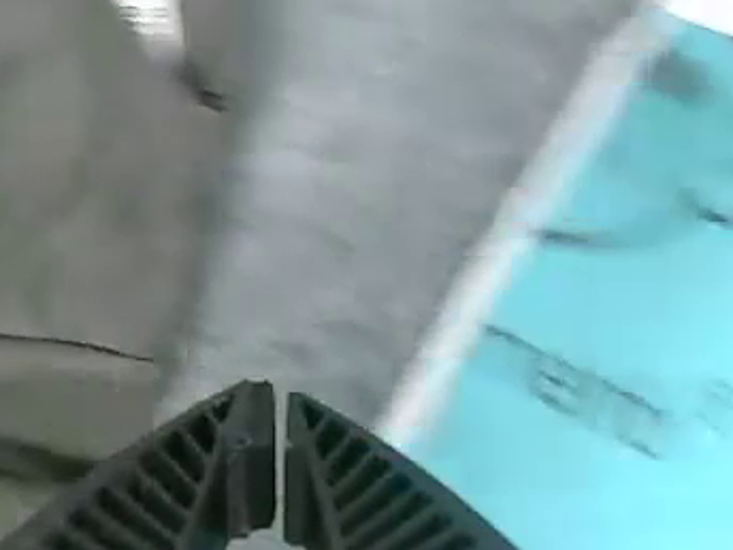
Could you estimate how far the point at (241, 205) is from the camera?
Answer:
Maybe 26 centimetres.
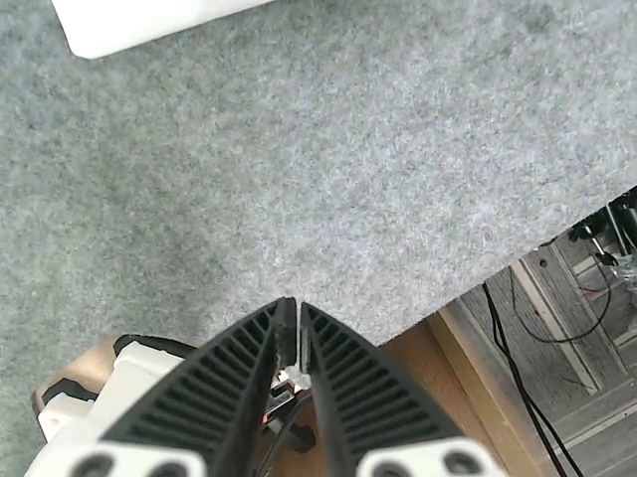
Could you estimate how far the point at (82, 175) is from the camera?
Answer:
Maybe 22 centimetres.
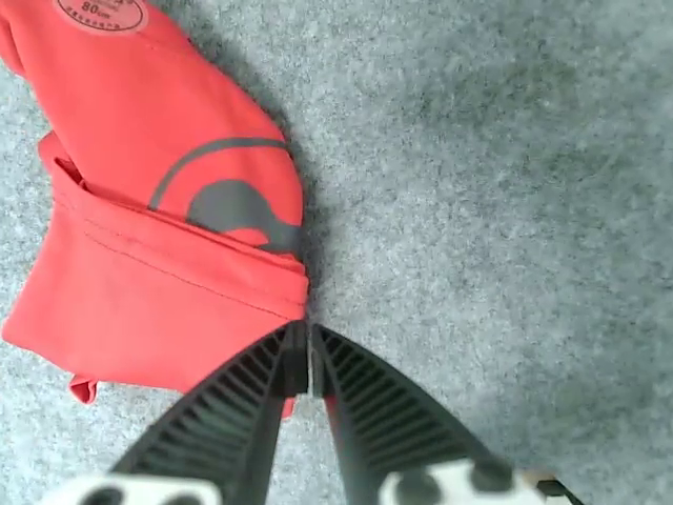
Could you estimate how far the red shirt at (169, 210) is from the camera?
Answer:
Maybe 19 centimetres.
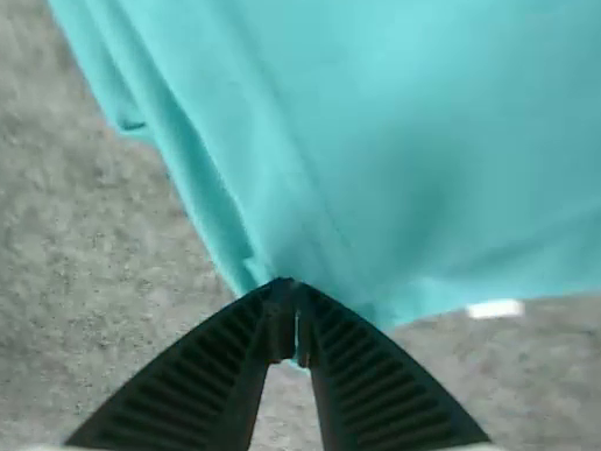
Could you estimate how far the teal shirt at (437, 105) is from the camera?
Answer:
Maybe 12 centimetres.
